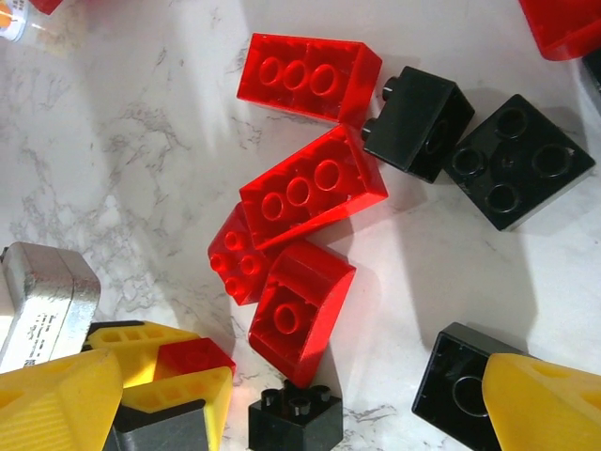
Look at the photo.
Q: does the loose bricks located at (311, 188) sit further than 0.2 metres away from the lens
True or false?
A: false
